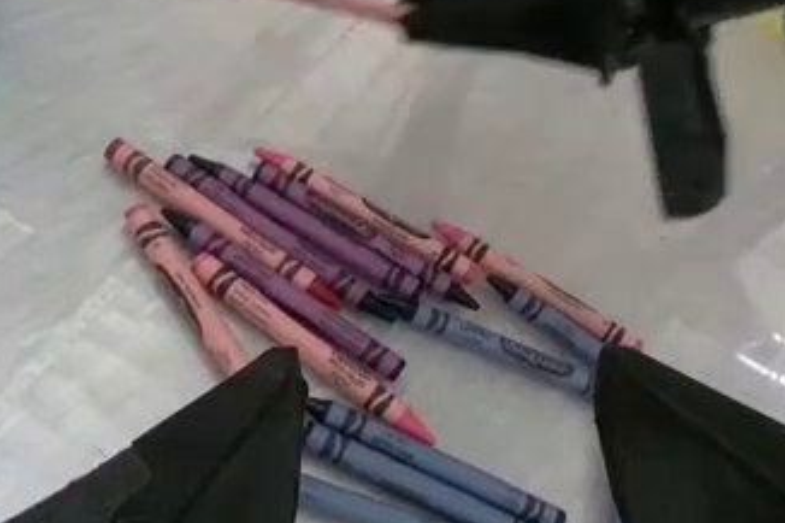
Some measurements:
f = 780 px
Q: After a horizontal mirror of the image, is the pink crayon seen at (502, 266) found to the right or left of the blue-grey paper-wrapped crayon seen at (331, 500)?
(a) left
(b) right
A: a
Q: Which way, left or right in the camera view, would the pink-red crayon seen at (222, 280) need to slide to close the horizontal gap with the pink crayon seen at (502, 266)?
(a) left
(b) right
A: b
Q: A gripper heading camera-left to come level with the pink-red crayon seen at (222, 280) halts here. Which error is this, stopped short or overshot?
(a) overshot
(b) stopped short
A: b
